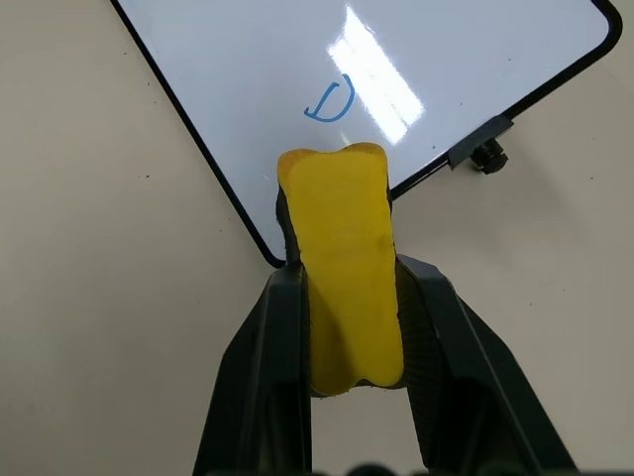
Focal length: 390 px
- depth order pixel (413, 291) vs pixel (300, 98) - farther: Pixel (300, 98).
- depth reading for the eraser at (343, 260): 3.5 inches.
- depth of pixel (468, 318): 2.7 inches.
- deeper of pixel (490, 120) and pixel (308, 421): Pixel (490, 120).
- depth of pixel (292, 120): 8.6 inches.
- pixel (188, 112) distance to camera: 9.2 inches.
